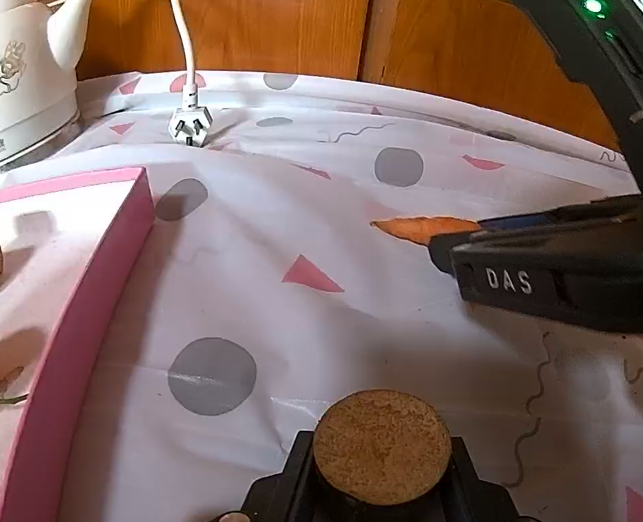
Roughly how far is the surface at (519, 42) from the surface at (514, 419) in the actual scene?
370 millimeters
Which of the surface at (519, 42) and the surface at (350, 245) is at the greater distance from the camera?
the surface at (519, 42)
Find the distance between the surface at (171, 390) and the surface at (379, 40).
370 millimeters
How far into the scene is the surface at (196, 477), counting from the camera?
105 millimeters
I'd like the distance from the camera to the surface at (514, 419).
130 millimeters
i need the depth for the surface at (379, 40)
368 millimeters
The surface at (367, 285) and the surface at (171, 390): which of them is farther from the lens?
the surface at (367, 285)
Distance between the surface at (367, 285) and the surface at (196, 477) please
108 millimeters
